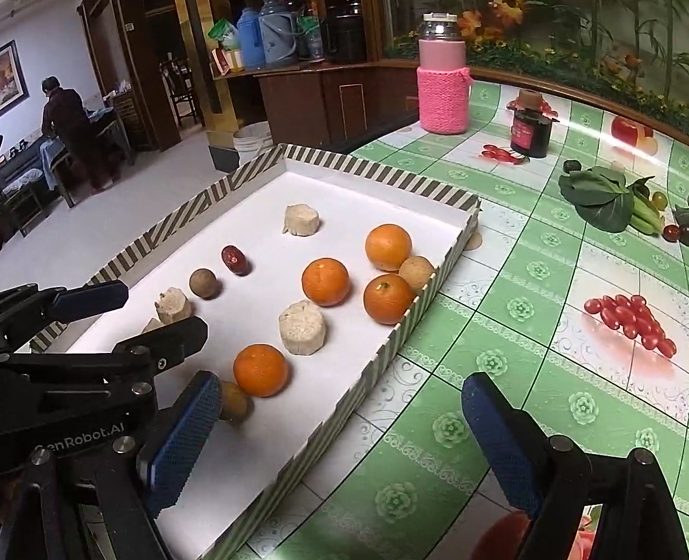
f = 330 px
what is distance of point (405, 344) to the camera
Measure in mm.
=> Its depth is about 204 mm.
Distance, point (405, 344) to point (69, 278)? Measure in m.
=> About 2.297 m.
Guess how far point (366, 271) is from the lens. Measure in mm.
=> It's about 247 mm away.
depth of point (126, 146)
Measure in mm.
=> Depth: 2881 mm.
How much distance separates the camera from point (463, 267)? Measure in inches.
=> The camera is 9.7 in from point (463, 267).
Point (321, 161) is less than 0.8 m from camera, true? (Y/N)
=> Y
